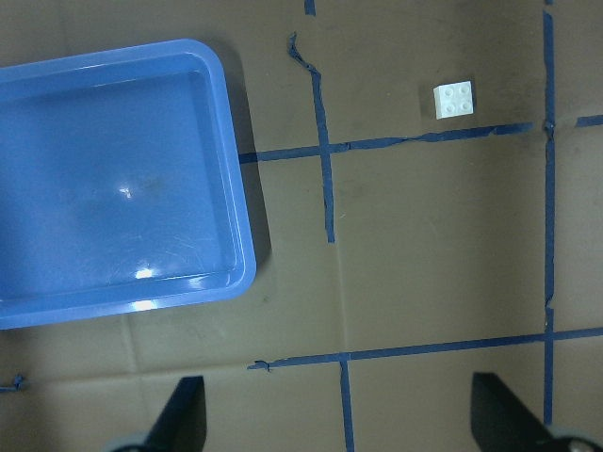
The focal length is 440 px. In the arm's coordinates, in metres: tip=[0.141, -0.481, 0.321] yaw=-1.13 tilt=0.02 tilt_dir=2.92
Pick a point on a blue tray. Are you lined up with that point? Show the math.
Blue tray: at (124, 211)
Where the gripper would land: (318, 241)
Error right in the image ≈ -0.211 m
Error up in the image ≈ 0.039 m
Image right, in the arm's axes = (cos(yaw), sin(yaw)) = (cos(-1.13), sin(-1.13)) = (0.427, -0.904)
Image up, in the arm's axes = (-sin(yaw), cos(yaw)) = (0.904, 0.427)
Move = error right × image right + error up × image up = -0.211 × (0.427, -0.904) + 0.039 × (0.904, 0.427) = (-0.055, 0.207) m
New position = tip + move = (0.141, -0.481) + (-0.055, 0.207) = (0.086, -0.274) m
Length of the move = √((-0.055)² + 0.207²) = 0.214 m
Lined up (within 0.02 m)? 0.214 ≥ 0.02, so no
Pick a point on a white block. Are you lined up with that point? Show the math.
White block: at (453, 98)
Where the gripper would land: (318, 241)
Error right in the image ≈ 0.136 m
Error up in the image ≈ 0.145 m
Image right, in the arm's axes = (cos(yaw), sin(yaw)) = (cos(-1.13), sin(-1.13)) = (0.427, -0.904)
Image up, in the arm's axes = (-sin(yaw), cos(yaw)) = (0.904, 0.427)
Move = error right × image right + error up × image up = 0.136 × (0.427, -0.904) + 0.145 × (0.904, 0.427) = (0.189, -0.061) m
New position = tip + move = (0.141, -0.481) + (0.189, -0.061) = (0.330, -0.542) m
Length of the move = √(0.189² + (-0.061)²) = 0.199 m
Lined up (within 0.02 m)? 0.199 ≥ 0.02, so no
